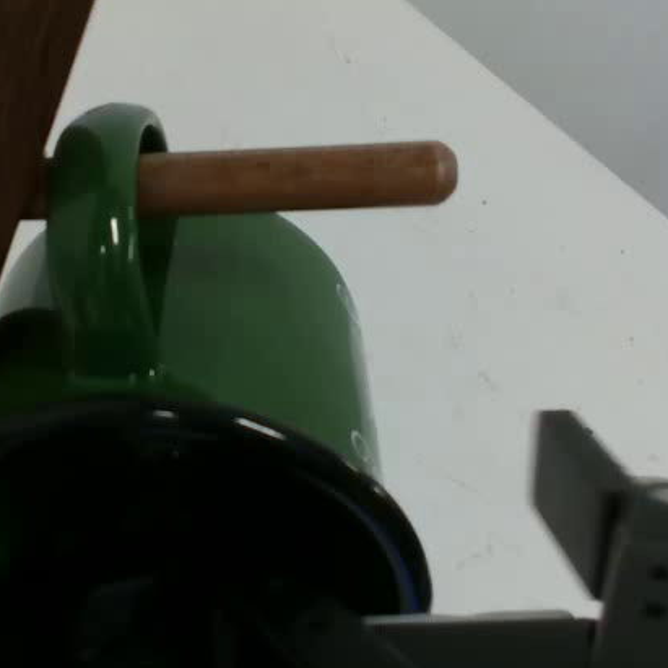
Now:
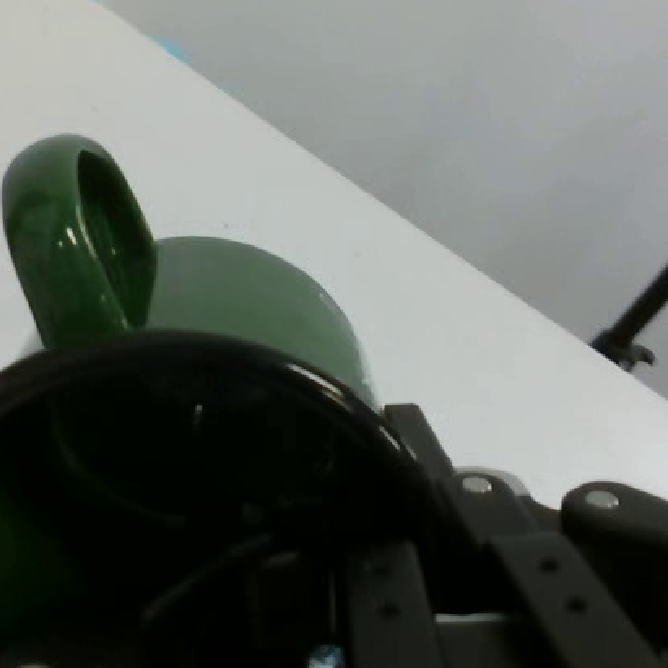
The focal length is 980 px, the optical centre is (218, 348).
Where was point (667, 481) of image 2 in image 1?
out of view
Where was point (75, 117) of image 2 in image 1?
[331, 71]
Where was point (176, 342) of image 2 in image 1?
moved
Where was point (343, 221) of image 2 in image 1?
[609, 217]
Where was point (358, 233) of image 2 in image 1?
[625, 231]
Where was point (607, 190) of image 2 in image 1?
out of view
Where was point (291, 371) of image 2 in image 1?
moved
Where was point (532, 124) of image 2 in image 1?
out of view
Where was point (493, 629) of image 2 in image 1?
on the gripper
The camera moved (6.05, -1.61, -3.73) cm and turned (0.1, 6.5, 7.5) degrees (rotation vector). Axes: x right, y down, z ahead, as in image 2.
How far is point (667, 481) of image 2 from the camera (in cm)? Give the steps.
Same point in image 1: out of view, so can't triangulate
Depth ≈ 50.5 cm
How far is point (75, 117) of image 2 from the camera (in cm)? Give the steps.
Same point in image 1: (331, 71)
Lens distortion: small
Without the rotation = (331, 71) rotated by (-0.1, -6.5, -7.5) degrees = (183, 69)
Parallax in x = 183 - 75 = 108 px
Pixels from centre = 183 - 218 = -35 px
Depth = (focal length * move right - pixels from centre * move ahead) / parallax = (980 * 6.05 - (-35) * (-3.73)) / 108 = (5929 - 130.55) / 108 = 5798.45 / 108 = 53.7 cm
